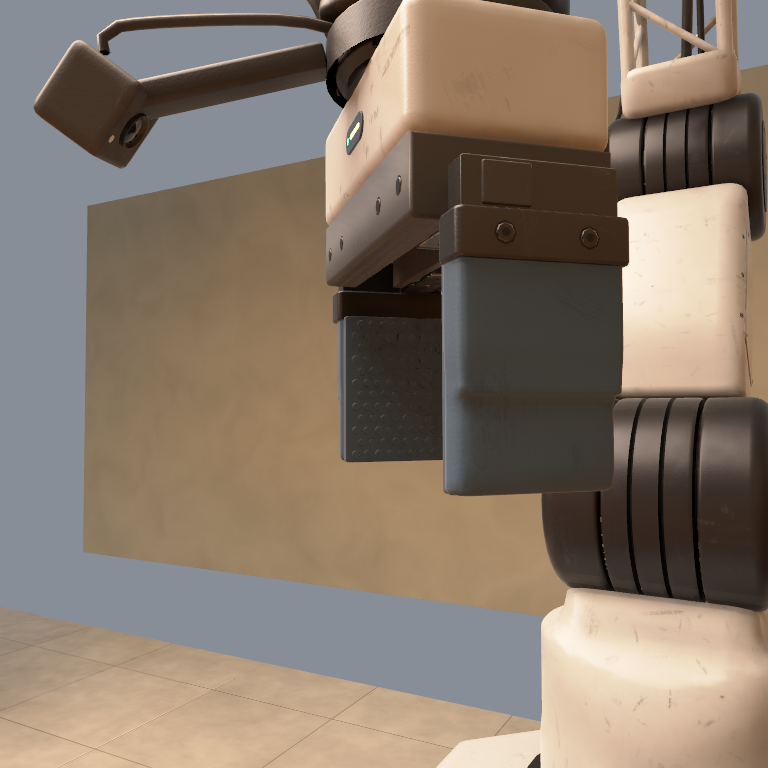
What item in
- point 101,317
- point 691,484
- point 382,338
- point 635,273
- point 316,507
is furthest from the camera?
point 101,317

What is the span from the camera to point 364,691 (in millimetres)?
2498

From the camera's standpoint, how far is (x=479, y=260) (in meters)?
0.148

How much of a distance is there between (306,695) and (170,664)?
64.1 centimetres

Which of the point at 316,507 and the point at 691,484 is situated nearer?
the point at 691,484

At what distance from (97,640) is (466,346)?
11.023 ft

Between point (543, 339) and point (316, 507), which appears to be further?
point (316, 507)

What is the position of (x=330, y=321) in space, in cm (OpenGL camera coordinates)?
(-30.4, 35.5, -403.4)

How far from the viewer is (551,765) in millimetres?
519

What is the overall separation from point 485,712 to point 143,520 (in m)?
3.061

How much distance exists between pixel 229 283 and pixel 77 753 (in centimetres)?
289.7

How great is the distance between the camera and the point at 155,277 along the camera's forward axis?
471.3cm

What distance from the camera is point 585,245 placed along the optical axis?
15.4 centimetres

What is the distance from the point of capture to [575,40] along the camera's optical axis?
17.1cm

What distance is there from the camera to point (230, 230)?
14.475 feet

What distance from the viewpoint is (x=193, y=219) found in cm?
456.4

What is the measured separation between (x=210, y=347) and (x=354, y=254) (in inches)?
172.92

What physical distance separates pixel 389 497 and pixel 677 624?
3.364 metres

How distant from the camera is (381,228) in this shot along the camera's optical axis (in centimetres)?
18.1

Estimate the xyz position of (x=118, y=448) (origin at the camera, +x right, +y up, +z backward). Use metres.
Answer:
(-1.807, -0.439, -4.832)

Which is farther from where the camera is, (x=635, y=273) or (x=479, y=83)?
(x=635, y=273)

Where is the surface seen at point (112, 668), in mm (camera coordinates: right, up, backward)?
(-1043, -1093, -2727)

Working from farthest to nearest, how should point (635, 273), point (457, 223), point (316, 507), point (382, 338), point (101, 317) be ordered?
point (101, 317) > point (316, 507) > point (635, 273) > point (382, 338) > point (457, 223)
